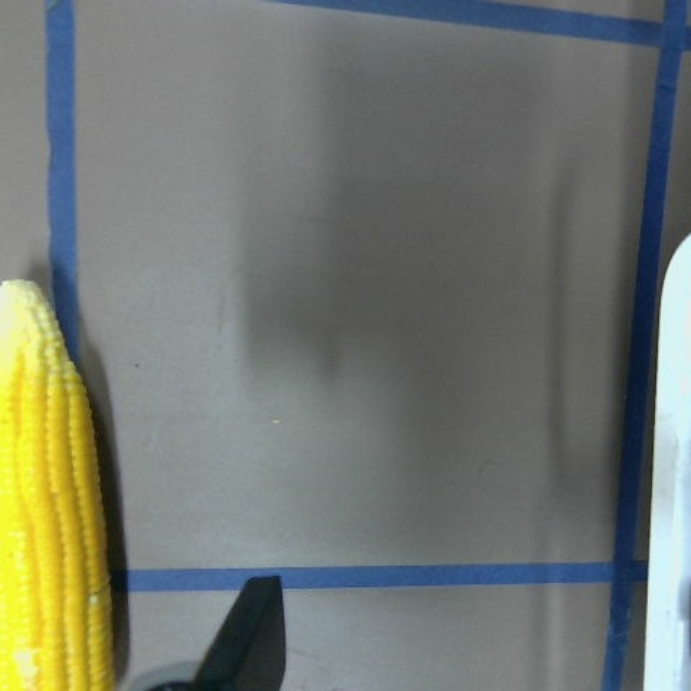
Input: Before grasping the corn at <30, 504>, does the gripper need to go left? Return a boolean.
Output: true
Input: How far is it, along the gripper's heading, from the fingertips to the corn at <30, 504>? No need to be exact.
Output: 7 centimeters in the pointing direction.
